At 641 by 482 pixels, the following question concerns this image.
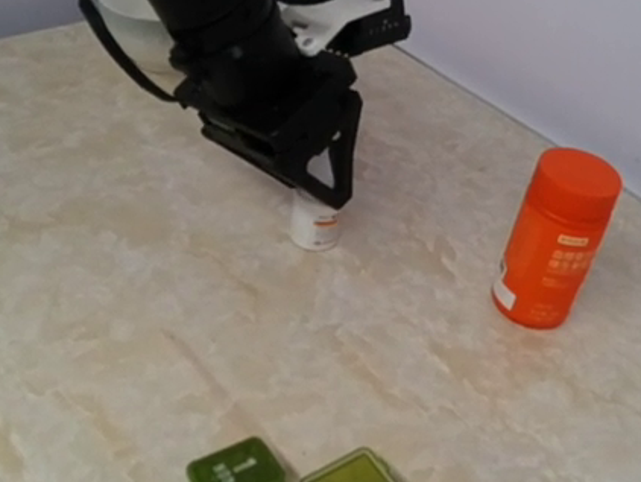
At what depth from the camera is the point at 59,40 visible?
2.324ft

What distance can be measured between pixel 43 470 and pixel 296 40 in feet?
0.867

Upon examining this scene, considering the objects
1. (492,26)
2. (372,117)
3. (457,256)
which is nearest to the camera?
(457,256)

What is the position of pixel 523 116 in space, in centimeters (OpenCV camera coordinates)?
(20.0, -12.2, 74.4)

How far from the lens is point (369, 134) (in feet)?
2.121

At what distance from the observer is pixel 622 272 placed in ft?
1.787

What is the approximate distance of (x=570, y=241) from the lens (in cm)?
43.9

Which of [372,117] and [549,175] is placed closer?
[549,175]

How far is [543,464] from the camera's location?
402mm

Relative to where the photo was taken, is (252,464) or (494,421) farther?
(494,421)

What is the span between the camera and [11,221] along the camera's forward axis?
49.7 cm

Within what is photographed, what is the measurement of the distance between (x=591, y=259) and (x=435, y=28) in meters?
0.412

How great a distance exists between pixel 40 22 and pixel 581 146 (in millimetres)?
562

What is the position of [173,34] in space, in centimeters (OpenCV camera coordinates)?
(-7.5, -10.5, 38.5)

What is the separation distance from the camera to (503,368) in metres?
0.455

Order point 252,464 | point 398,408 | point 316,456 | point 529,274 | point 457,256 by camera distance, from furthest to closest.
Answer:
1. point 457,256
2. point 529,274
3. point 398,408
4. point 316,456
5. point 252,464

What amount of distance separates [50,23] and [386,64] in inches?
14.06

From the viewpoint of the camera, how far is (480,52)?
758 mm

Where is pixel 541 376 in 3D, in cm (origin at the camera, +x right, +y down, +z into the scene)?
(13.3, 8.2, 45.4)

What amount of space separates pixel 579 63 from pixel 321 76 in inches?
14.15

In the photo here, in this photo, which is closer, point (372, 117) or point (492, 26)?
point (372, 117)

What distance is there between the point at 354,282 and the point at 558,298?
0.129m

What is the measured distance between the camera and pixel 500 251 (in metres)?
0.545
